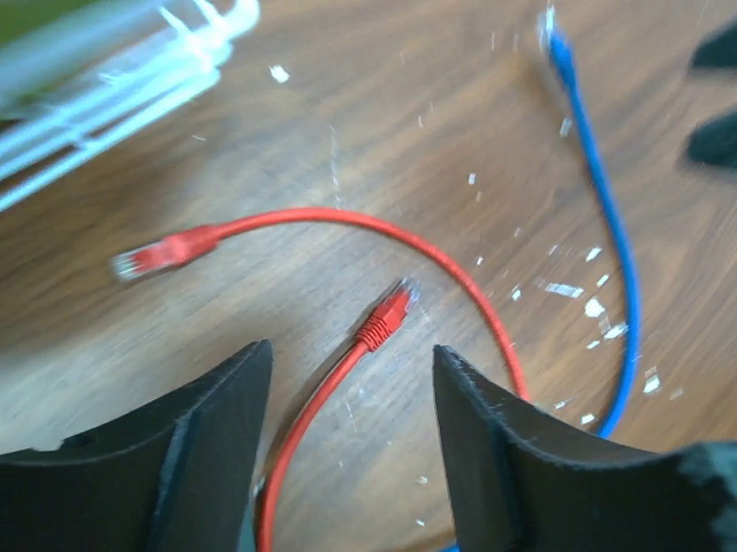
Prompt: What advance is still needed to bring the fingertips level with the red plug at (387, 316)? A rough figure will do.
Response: 6 centimeters along the approach axis.

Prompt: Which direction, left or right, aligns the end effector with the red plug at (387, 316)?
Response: Hmm, right.

